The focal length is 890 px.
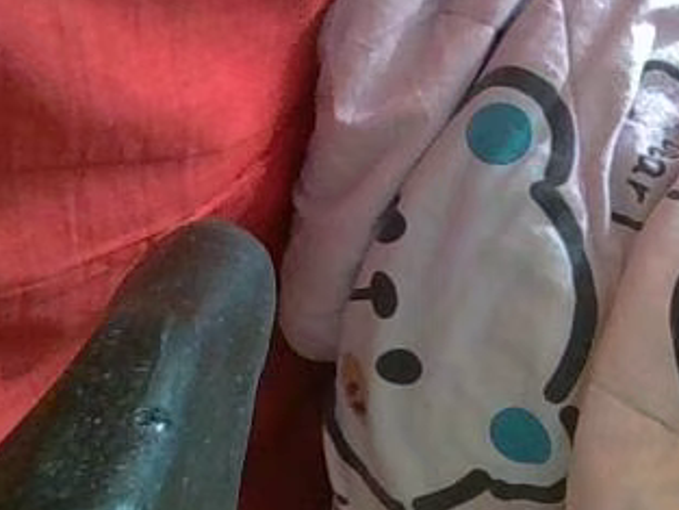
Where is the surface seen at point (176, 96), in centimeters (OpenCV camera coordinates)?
(-5.4, -5.2, 29.4)

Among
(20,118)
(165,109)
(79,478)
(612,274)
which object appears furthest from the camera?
(612,274)

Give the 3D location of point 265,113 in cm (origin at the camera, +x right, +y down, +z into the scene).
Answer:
(-3.0, -5.8, 35.9)

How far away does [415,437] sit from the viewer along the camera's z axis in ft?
1.313

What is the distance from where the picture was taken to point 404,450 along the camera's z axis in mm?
405

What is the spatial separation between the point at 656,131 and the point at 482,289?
100mm

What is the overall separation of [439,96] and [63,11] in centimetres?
17.9

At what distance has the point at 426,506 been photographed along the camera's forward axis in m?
0.404

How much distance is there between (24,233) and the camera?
0.280 meters

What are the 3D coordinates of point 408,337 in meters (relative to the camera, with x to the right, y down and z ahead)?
(0.031, 0.037, 0.393)

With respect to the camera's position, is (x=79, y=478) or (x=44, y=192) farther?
(x=44, y=192)

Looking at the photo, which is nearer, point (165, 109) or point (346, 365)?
point (165, 109)

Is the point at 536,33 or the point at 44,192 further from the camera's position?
the point at 536,33

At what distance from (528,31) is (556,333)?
127mm

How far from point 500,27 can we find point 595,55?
0.141 feet

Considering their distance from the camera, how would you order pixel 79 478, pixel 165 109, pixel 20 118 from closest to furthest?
1. pixel 79 478
2. pixel 20 118
3. pixel 165 109

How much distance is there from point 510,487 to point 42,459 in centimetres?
34.1

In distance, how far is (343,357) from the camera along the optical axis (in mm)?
428

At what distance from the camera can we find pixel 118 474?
62 millimetres

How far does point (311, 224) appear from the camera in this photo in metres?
0.419

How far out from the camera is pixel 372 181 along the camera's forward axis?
15.24 inches

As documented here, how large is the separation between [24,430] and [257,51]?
0.275m

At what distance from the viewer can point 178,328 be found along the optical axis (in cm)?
7.6
